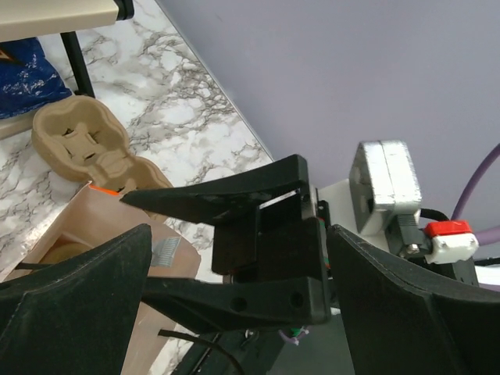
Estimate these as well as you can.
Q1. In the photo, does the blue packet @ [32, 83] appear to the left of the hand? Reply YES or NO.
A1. YES

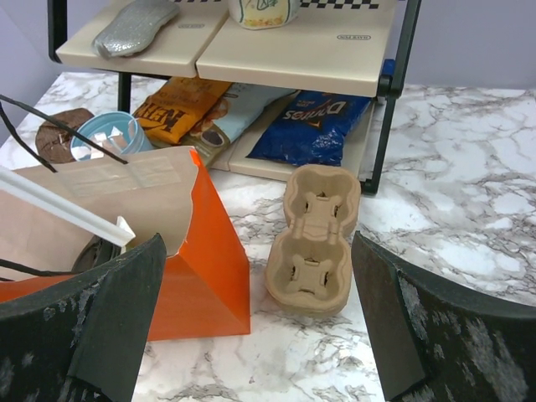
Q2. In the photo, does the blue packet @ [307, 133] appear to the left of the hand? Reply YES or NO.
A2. NO

